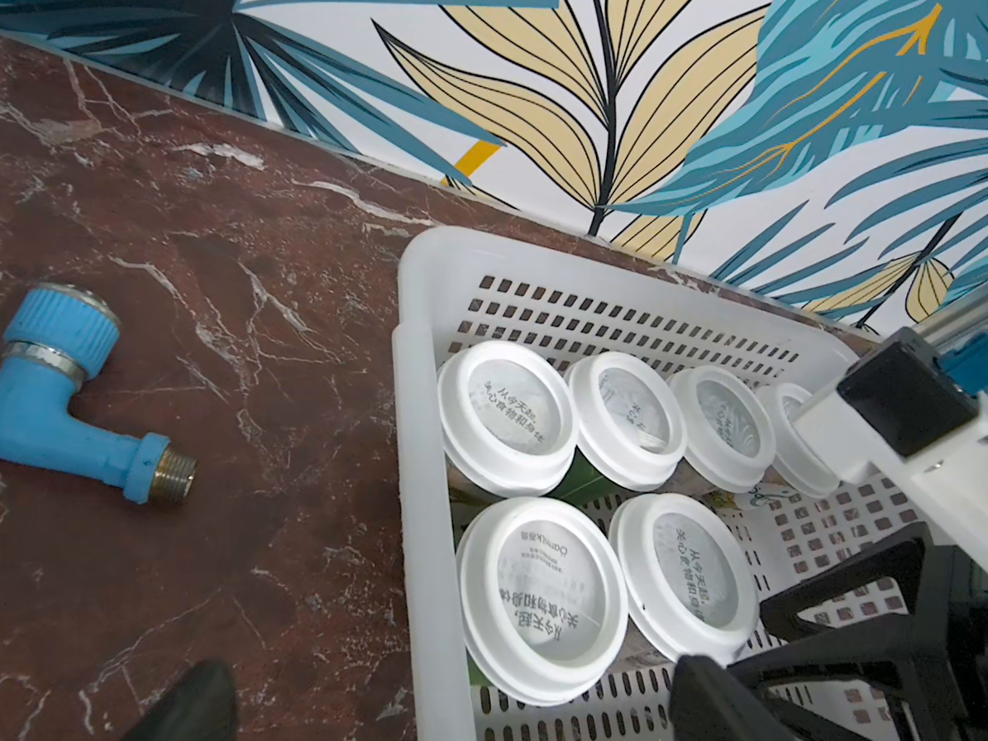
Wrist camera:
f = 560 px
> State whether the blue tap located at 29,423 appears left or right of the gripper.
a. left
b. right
a
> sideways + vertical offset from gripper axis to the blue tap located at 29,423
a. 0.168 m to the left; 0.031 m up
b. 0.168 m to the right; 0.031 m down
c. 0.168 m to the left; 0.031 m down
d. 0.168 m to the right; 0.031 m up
c
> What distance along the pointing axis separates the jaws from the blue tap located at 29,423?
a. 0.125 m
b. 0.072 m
a
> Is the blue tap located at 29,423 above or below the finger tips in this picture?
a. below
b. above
b
